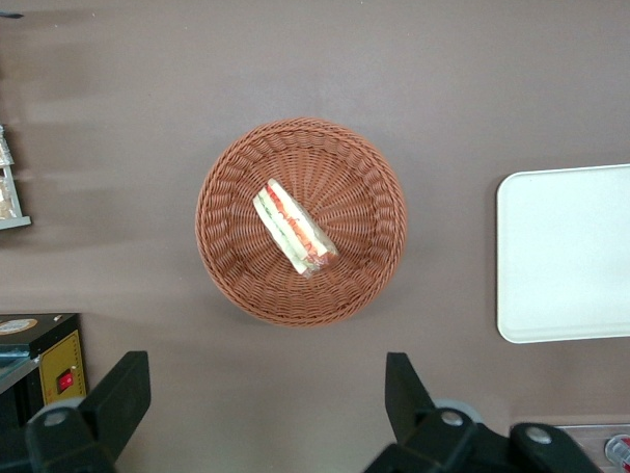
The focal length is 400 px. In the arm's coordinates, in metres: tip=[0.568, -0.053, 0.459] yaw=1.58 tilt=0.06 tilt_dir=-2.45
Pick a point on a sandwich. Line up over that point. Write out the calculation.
Sandwich: at (293, 228)
Where the gripper would land: (299, 237)
Gap right in the picture ≈ -0.009 m
Gap up in the picture ≈ 0.010 m
Picture right, in the arm's axes = (cos(yaw), sin(yaw)) = (cos(1.58), sin(1.58)) = (-0.009, 1.000)
Picture up, in the arm's axes = (-sin(yaw), cos(yaw)) = (-1.000, -0.009)
Move = gap right × picture right + gap up × picture up = -0.009 × (-0.009, 1.000) + 0.010 × (-1.000, -0.009) = (-0.010, -0.009) m
New position = tip + move = (0.568, -0.053) + (-0.010, -0.009) = (0.558, -0.062) m
Distance to move = √((-0.010)² + (-0.009)²) = 0.013 m
Lined up to begin with (within 0.02 m)? 0.013 < 0.02, so yes
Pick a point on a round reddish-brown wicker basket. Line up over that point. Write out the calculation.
Round reddish-brown wicker basket: at (224, 255)
Where the gripper would land: (299, 237)
Gap right in the picture ≈ -0.114 m
Gap up in the picture ≈ -0.037 m
Picture right, in the arm's axes = (cos(yaw), sin(yaw)) = (cos(1.58), sin(1.58)) = (-0.009, 1.000)
Picture up, in the arm's axes = (-sin(yaw), cos(yaw)) = (-1.000, -0.009)
Move = gap right × picture right + gap up × picture up = -0.114 × (-0.009, 1.000) + (-0.037) × (-1.000, -0.009) = (0.038, -0.114) m
New position = tip + move = (0.568, -0.053) + (0.038, -0.114) = (0.606, -0.167) m
Distance to move = √(0.038² + (-0.114)²) = 0.120 m
Lined up to begin with (within 0.02 m)? 0.120 ≥ 0.02, so no
